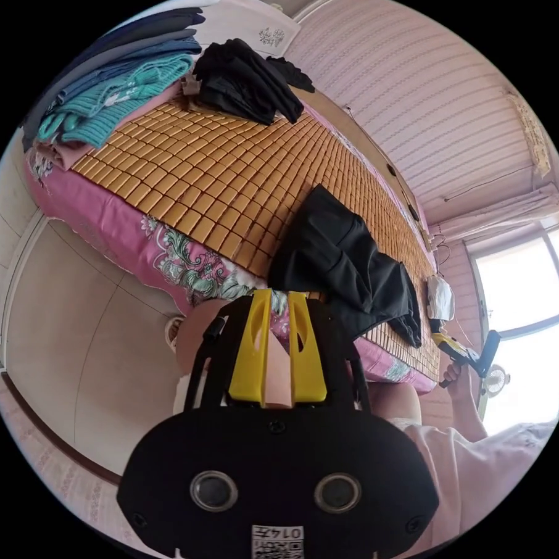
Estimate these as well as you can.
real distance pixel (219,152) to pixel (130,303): 67.6 cm
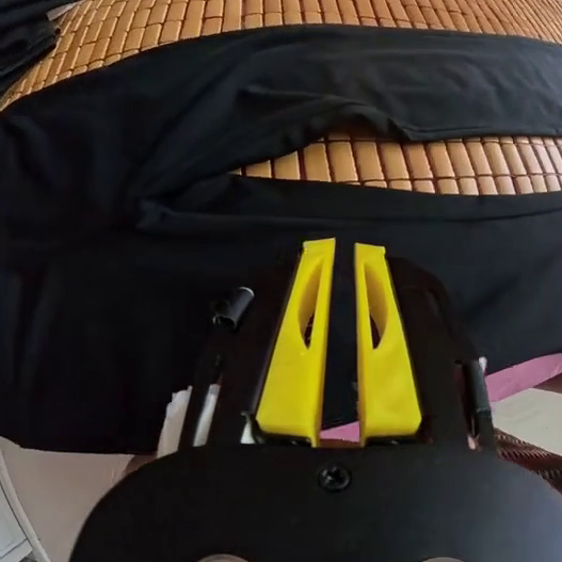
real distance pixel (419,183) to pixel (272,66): 19.8 cm
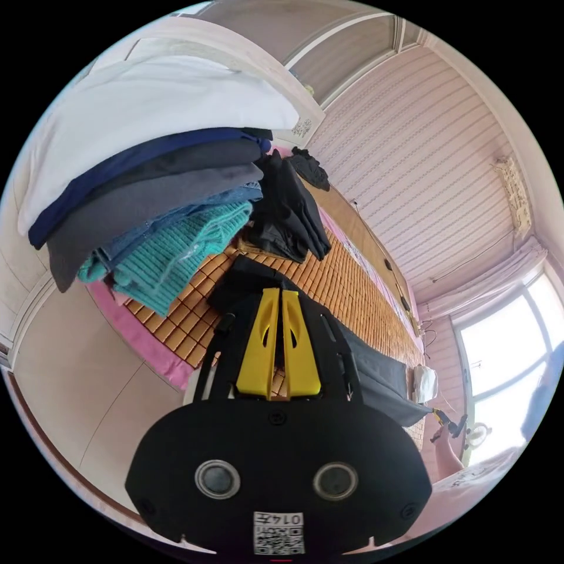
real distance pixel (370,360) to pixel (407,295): 145.7 cm
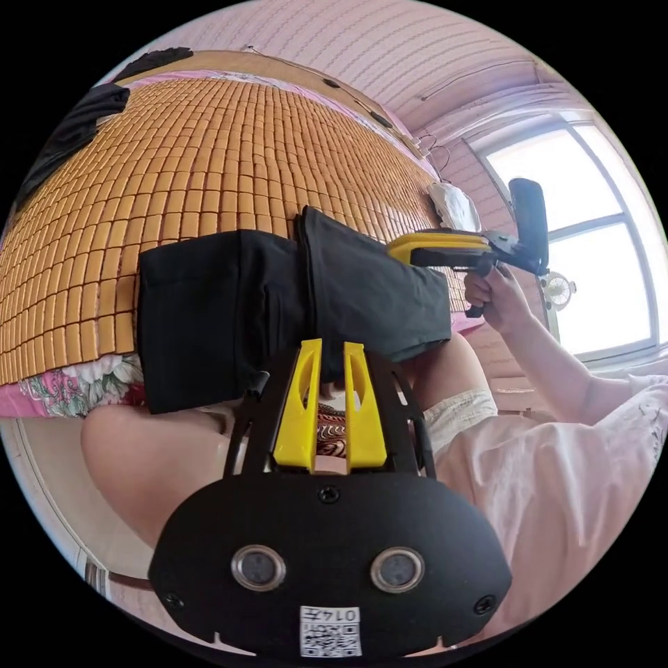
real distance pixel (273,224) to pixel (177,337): 20.4 cm
